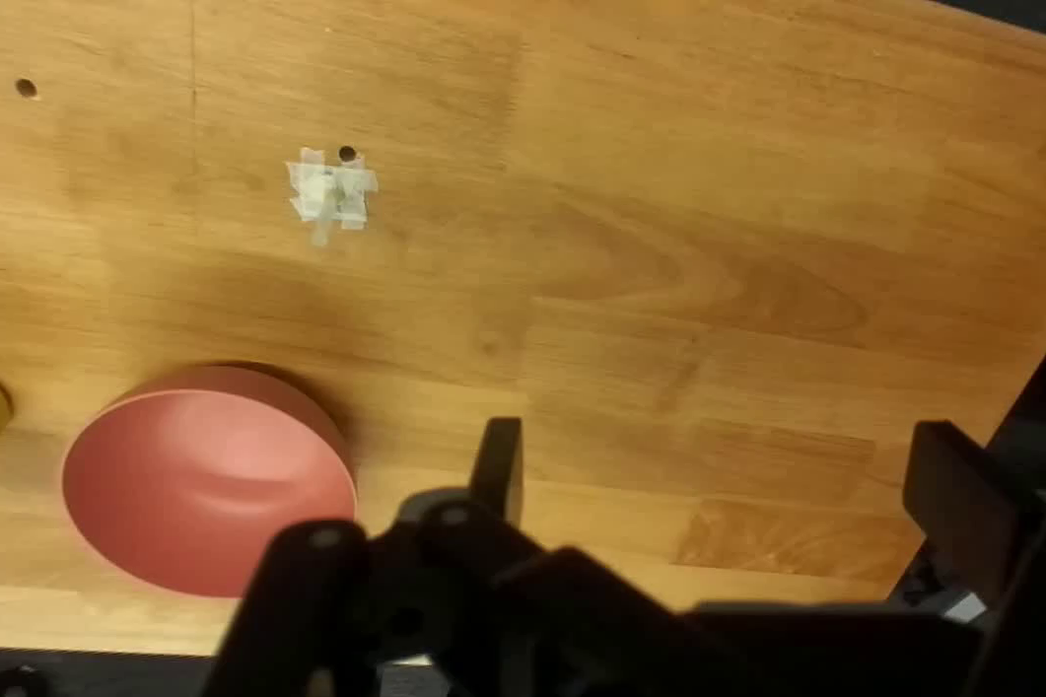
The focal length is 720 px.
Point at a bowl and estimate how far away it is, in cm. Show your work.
Location: (203, 464)
Opposite edges: (99, 552), (314, 403)
Size in the image = √((314 - 99)² + (552 - 403)²) = 262 px
True size ≈ 16.7 cm
Distance = focal length × true size / size in the image = 720 × 16.7 / 262 = 45.9 cm
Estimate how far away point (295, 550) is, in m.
0.104
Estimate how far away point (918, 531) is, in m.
0.632
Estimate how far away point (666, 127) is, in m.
0.422
